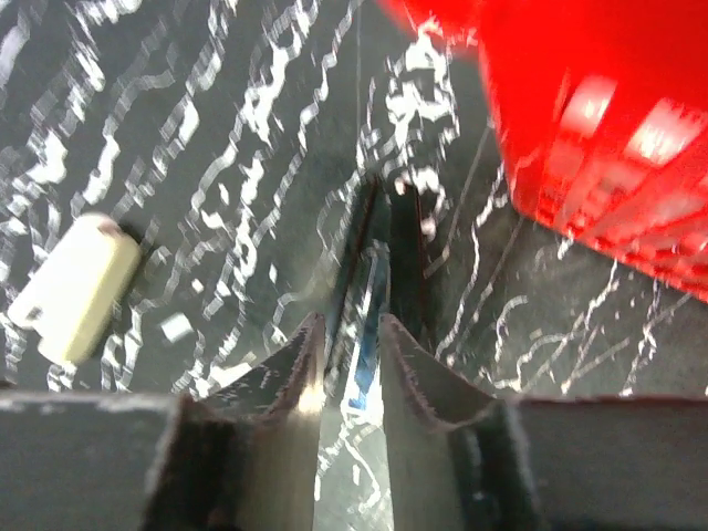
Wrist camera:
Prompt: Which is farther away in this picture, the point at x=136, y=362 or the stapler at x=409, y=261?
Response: point at x=136, y=362

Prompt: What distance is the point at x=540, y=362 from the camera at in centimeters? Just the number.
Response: 25.0

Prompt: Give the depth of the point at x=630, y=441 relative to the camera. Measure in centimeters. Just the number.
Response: 3.2

